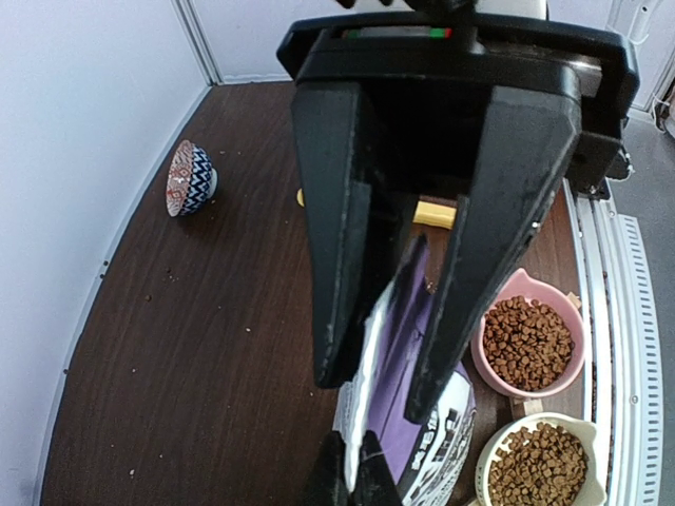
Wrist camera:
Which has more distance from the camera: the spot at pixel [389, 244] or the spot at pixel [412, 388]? spot at pixel [389, 244]
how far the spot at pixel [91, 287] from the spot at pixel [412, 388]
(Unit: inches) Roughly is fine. 24
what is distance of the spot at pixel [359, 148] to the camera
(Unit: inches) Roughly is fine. 3
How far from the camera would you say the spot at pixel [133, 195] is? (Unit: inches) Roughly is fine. 22
